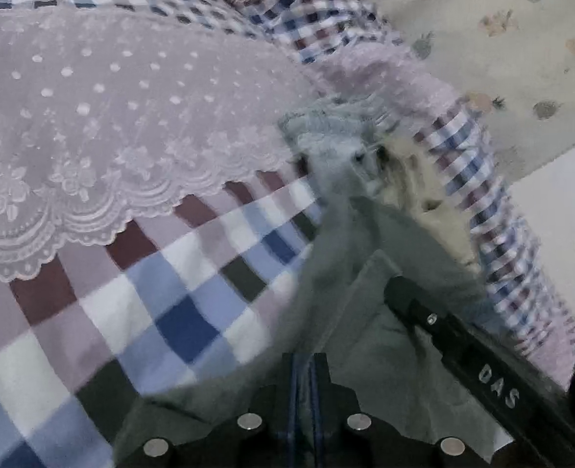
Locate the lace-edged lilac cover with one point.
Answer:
(61, 141)

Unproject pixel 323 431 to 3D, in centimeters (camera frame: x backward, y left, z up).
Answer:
(-6.6, -0.9, -5.1)

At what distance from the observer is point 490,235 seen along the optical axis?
54.7cm

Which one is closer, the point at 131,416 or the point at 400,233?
the point at 131,416

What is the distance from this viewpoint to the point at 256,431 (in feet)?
0.211

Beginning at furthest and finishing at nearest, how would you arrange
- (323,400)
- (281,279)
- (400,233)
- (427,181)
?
(427,181)
(400,233)
(281,279)
(323,400)

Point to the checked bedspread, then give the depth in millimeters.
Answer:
(188, 318), 125 millimeters

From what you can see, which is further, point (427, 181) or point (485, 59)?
point (485, 59)

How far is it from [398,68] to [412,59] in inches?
5.17

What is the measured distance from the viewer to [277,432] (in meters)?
0.065

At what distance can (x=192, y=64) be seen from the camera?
0.249 meters

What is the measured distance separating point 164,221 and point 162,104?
0.344ft

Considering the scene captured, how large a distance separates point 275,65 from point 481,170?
1.464 feet

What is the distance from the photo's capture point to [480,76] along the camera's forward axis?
795 mm

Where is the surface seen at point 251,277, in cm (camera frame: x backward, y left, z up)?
(-16.8, 2.0, -2.4)

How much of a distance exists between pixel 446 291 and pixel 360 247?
0.321ft

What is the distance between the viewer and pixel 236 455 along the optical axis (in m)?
0.056

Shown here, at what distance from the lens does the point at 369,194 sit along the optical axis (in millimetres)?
287

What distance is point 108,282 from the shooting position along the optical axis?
10.5 cm
